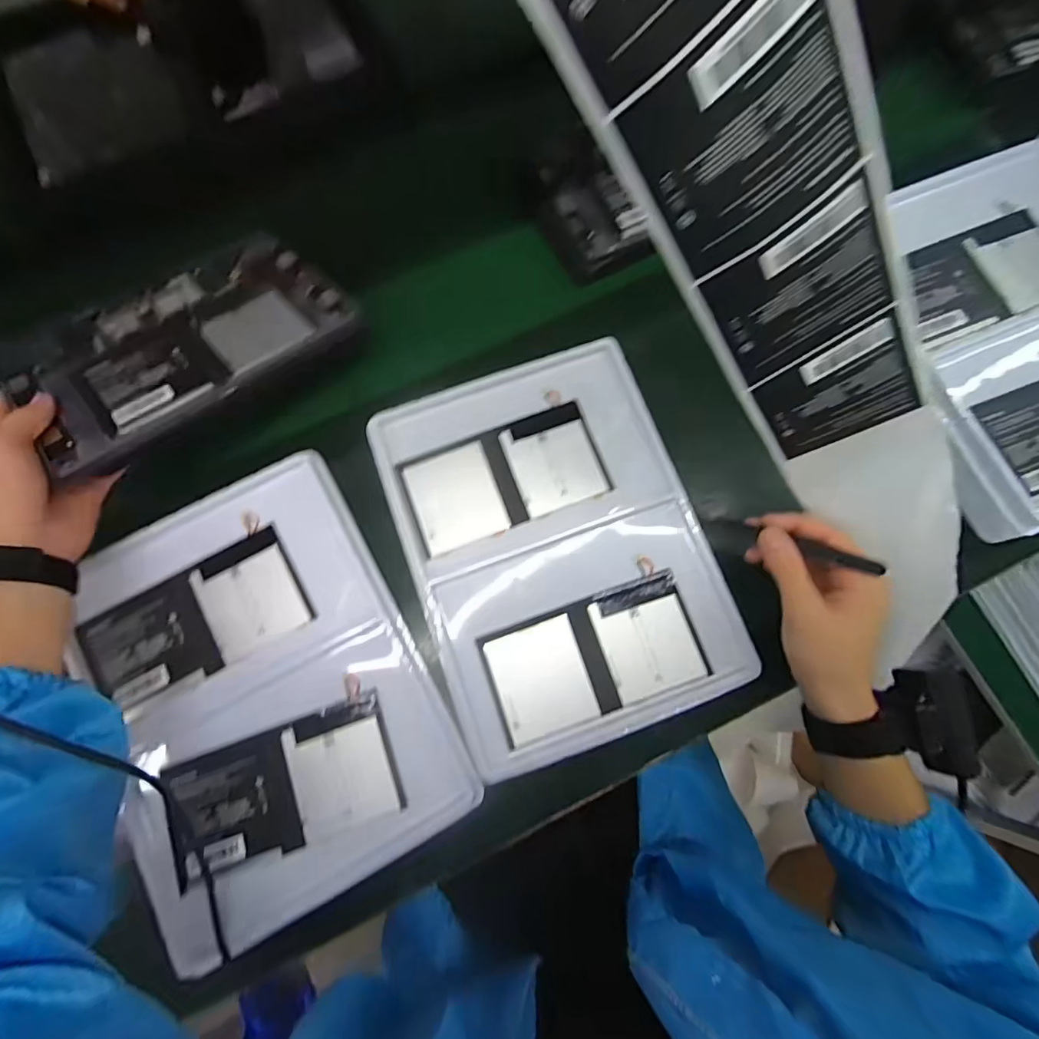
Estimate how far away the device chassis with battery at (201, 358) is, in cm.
41.3
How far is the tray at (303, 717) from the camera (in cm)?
39.3
